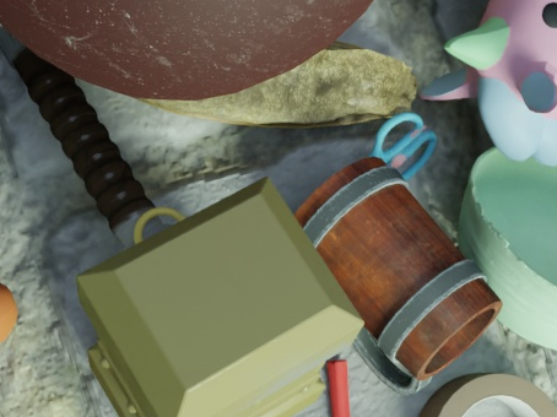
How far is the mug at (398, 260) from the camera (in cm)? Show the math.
Opposite edges: (321, 183), (460, 355)
Physical span parallel to the image plane: about 13.0 cm
Span in pixels = sqrt((460 - 321)^2 + (355 - 183)^2) = 221 px
Focal length: about 1130 px
Distance = focal length * physical span / span in pixels = 1130 * 13.0 / 221 = 66.5 cm
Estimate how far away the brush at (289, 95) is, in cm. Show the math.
Opposite edges: (142, 101), (409, 67)
Physical span parallel to the image plane: about 16.3 cm
Span in pixels = sqrt((409 - 142)^2 + (101 - 67)^2) = 269 px
Distance = focal length * physical span / span in pixels = 1130 * 16.3 / 269 = 68.5 cm
